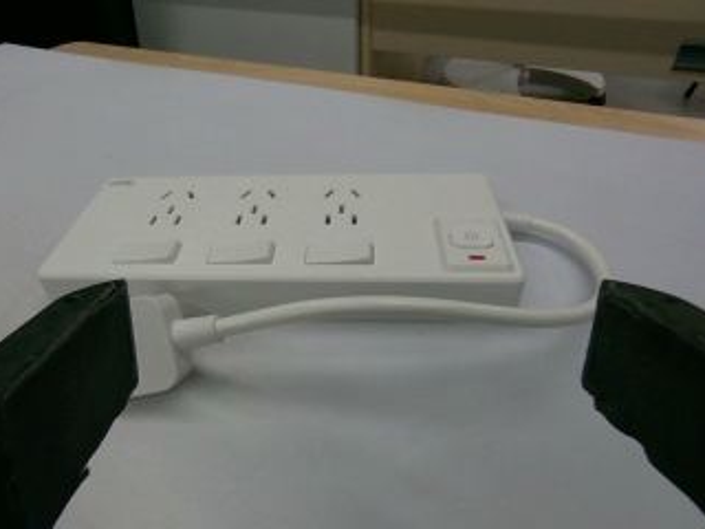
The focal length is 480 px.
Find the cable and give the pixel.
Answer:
[399,309]

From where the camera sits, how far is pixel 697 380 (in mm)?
73

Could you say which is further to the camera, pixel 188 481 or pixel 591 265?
pixel 591 265

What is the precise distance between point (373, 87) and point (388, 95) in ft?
0.09

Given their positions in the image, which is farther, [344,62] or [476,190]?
[344,62]

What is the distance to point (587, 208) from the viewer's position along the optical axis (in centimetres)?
27.9

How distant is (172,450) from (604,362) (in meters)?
0.14

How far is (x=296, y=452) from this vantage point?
0.17 meters

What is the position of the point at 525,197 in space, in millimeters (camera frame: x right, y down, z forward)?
(100, -39, 288)

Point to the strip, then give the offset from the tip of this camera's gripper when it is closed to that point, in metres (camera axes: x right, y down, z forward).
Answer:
(289,236), offset (-0.029, -0.019, 0.109)

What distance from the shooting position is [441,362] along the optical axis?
0.20m

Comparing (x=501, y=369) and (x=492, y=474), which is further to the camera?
(x=501, y=369)

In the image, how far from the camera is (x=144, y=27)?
1.65 meters

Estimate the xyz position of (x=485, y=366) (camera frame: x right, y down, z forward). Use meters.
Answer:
(0.052, 0.041, 0.195)

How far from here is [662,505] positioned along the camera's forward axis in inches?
6.08

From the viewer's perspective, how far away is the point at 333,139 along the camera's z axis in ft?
1.14

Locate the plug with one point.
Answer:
(155,340)

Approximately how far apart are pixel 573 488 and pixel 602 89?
2013 mm

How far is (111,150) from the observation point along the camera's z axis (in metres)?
0.34

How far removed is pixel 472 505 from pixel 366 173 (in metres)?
0.21
